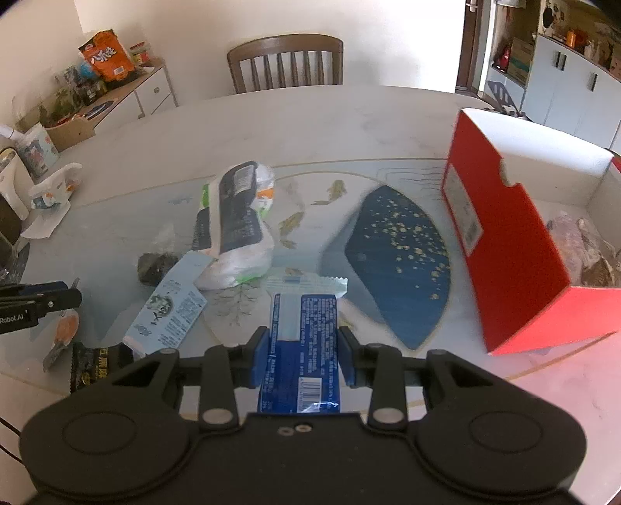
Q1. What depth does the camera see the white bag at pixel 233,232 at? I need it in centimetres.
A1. 22.5 centimeters

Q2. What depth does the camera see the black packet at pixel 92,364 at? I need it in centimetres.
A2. 18.3 centimeters

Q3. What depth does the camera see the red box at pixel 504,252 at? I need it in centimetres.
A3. 17.8 centimeters

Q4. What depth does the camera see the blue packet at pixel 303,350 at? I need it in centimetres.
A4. 13.6 centimeters

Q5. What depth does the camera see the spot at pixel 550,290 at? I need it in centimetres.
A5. 12.2 centimeters

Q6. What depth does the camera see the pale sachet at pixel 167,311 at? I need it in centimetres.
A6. 20.7 centimeters

